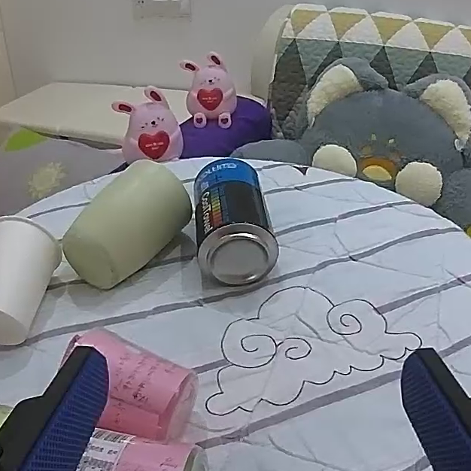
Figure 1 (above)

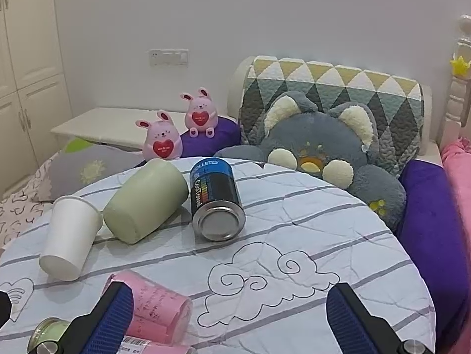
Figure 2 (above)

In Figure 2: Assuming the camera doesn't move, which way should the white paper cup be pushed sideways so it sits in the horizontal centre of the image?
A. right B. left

A

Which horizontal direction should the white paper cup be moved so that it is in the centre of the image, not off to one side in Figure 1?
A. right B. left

A

